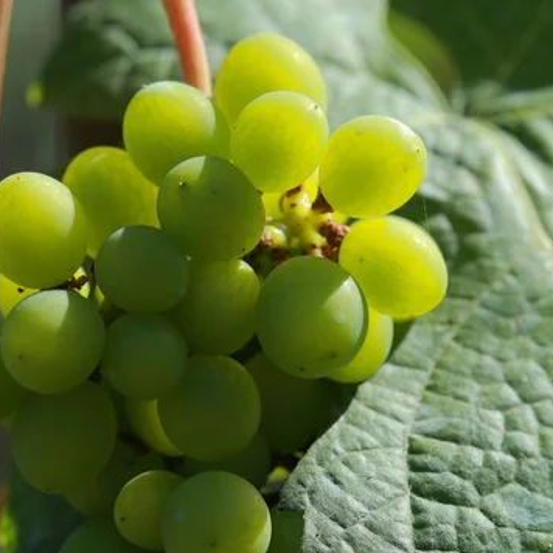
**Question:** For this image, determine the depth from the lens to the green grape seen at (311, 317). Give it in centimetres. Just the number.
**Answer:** 19.7

